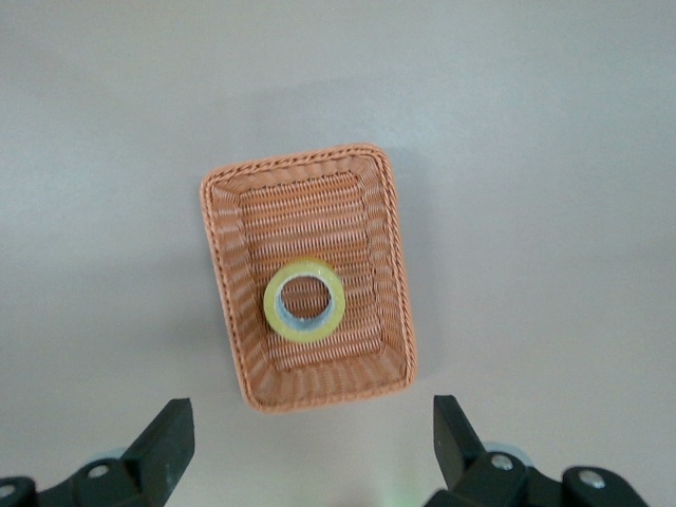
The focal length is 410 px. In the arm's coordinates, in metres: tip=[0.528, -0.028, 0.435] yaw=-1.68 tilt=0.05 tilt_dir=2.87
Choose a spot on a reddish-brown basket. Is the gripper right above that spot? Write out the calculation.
Reddish-brown basket: pixel (322, 205)
Where the gripper would land: (332, 248)
Gap right in the image ~ -0.013 m
Gap up in the image ~ 0.061 m
Image right, in the arm's axes = (cos(yaw), sin(yaw)) = (cos(-1.68), sin(-1.68)) = (-0.109, -0.994)
Image up, in the arm's axes = (-sin(yaw), cos(yaw)) = (0.994, -0.109)
Move = gap right * image right + gap up * image up = -0.013 * (-0.109, -0.994) + 0.061 * (0.994, -0.109) = (0.062, 0.006) m
New position = tip + move = (0.528, -0.028) + (0.062, 0.006) = (0.590, -0.022) m
Distance to move = sqrt(0.062**2 + 0.006**2) = 0.062 m
Lined up (within 0.02 m)? 0.062 >= 0.02, so no
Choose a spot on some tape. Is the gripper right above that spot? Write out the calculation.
Tape: pixel (299, 330)
Where the gripper would land: (332, 248)
Gap right in the image ~ -0.047 m
Gap up in the image ~ -0.111 m
Image right, in the arm's axes = (cos(yaw), sin(yaw)) = (cos(-1.68), sin(-1.68)) = (-0.109, -0.994)
Image up, in the arm's axes = (-sin(yaw), cos(yaw)) = (0.994, -0.109)
Move = gap right * image right + gap up * image up = -0.047 * (-0.109, -0.994) + (-0.111) * (0.994, -0.109) = (-0.105, 0.059) m
New position = tip + move = (0.528, -0.028) + (-0.105, 0.059) = (0.423, 0.031) m
Distance to move = sqrt((-0.105)**2 + 0.059**2) = 0.120 m
Lined up (within 0.02 m)? 0.120 >= 0.02, so no
